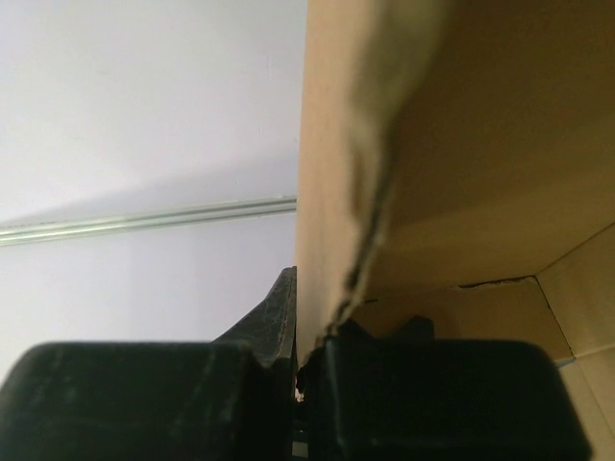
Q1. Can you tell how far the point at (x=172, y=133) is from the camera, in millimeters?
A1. I'd say 635 mm.

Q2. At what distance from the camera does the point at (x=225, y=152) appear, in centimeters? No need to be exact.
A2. The camera is 70 cm from the point at (x=225, y=152).

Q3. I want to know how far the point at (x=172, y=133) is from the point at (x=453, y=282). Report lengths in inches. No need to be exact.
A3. Just about 21 in.

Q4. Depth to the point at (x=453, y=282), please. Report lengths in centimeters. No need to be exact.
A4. The point at (x=453, y=282) sits about 24 cm away.

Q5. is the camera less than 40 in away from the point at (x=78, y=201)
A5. Yes.

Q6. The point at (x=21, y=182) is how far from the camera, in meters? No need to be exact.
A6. 0.69 m.

